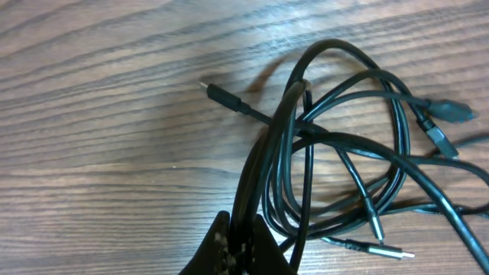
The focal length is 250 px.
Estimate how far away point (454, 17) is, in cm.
16.4
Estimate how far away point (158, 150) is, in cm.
17.5
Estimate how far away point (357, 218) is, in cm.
19.1
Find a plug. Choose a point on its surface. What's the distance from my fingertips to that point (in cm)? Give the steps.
Where the fingertips would meet: at (242, 225), depth ~ 9.5 cm
Plug: at (451, 111), depth ~ 17.3 cm
Forward = object depth - fingertip depth = 17.3 - 9.5 = 7.8 cm
Right of the fingertips ~ 14.6 cm
Down from the fingertips ~ -5.3 cm
Straight-line distance = sqrt(forward**2 + right**2 + down**2) = sqrt(7.8**2 + 14.6**2 + (-5.3)**2) = 17.4 cm
